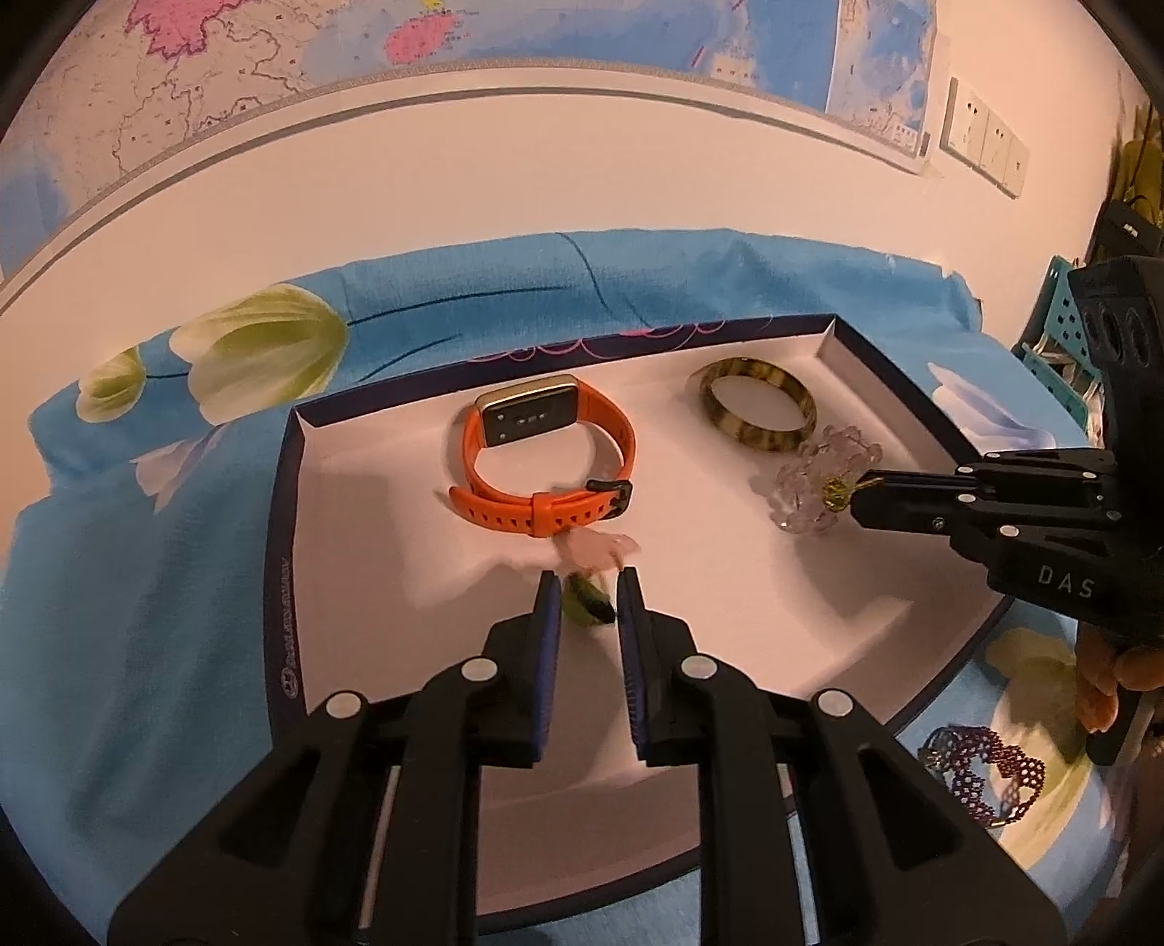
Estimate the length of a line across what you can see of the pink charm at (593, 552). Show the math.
True size ~ 2.5 cm
Edges: (554, 545), (626, 559)
Size in the image = sqrt((626 - 554)**2 + (559 - 545)**2) = 73 px
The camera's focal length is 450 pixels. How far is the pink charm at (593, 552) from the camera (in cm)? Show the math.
Distance = focal length * true size / size in the image = 450 * 2.5 / 73 = 15.4 cm
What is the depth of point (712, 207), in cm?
26.4
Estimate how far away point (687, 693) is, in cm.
7.4
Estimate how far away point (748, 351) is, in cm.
22.9
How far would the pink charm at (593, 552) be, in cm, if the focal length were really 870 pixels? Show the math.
Distance = focal length * true size / size in the image = 870 * 2.5 / 73 = 29.8 cm
